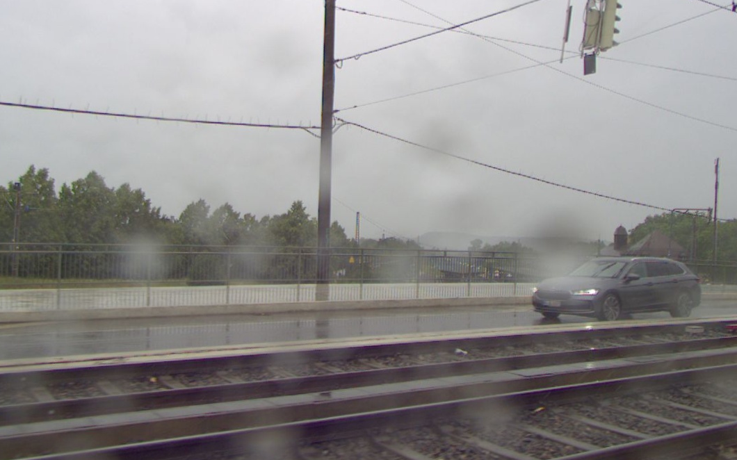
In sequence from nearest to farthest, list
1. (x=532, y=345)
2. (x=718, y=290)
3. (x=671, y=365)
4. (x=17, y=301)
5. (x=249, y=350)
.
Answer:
(x=249, y=350)
(x=671, y=365)
(x=532, y=345)
(x=17, y=301)
(x=718, y=290)

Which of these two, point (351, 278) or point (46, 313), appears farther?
point (351, 278)

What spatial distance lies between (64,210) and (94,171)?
5.35m

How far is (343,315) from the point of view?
18.6 meters

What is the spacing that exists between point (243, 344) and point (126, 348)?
151cm

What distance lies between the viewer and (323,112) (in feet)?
79.6

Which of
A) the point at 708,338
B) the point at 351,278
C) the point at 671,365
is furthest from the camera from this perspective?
the point at 351,278

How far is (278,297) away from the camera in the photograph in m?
17.4

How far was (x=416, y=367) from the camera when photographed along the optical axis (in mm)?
7762

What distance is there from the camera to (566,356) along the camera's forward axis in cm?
916

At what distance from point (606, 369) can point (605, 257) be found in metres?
25.6

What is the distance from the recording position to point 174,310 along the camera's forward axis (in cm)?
1567

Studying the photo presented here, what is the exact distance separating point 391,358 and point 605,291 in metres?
9.12

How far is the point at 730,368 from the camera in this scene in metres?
8.47

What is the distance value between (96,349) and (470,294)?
14794 mm

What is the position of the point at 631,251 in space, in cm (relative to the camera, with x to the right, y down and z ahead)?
(1233, 100, 3380)

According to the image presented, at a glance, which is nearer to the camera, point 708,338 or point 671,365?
point 671,365

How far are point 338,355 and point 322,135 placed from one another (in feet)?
52.6

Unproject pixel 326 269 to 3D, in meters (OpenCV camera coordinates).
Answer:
(-1.50, 1.35, 23.77)

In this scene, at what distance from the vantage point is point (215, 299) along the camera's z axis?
645 inches

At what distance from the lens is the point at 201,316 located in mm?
16121

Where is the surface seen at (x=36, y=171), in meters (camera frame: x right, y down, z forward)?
(-33.08, -5.56, 65.34)

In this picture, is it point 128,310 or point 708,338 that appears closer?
point 708,338
